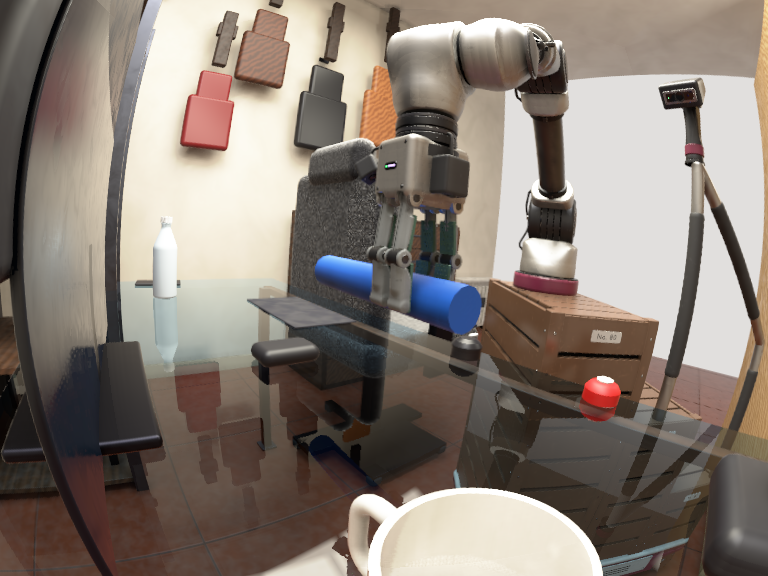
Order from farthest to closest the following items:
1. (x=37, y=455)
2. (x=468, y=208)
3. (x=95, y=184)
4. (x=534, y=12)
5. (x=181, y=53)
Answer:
(x=468, y=208), (x=534, y=12), (x=181, y=53), (x=95, y=184), (x=37, y=455)

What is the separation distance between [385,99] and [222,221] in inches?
60.58

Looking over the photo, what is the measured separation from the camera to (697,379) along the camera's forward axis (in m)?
2.428

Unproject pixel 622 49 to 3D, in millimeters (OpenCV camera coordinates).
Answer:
(2206, -2206, 2244)

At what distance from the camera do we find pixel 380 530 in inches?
4.50

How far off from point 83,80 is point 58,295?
0.441ft

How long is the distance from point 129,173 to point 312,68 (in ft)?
4.520

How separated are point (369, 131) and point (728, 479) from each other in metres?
2.689

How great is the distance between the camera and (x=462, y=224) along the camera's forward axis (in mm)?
3609

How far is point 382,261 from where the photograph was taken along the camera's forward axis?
0.337 meters

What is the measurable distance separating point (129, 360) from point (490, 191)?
399.9cm

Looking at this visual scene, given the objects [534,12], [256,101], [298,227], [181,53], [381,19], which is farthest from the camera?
[381,19]

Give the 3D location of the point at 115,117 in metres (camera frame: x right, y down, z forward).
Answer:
(-0.498, -0.316, 0.475)

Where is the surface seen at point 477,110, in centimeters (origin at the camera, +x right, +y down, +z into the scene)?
(103.1, -195.7, 350.2)

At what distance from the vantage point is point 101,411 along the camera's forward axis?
267 millimetres

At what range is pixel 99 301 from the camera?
1.347 ft

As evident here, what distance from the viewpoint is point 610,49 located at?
2319 mm

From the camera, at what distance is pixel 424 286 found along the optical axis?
0.321 m

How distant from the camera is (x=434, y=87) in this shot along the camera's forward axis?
0.965 ft

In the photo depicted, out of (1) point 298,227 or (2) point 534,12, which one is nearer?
(1) point 298,227

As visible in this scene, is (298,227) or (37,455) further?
(298,227)

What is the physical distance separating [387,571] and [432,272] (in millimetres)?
296

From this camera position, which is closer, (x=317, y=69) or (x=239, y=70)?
(x=239, y=70)
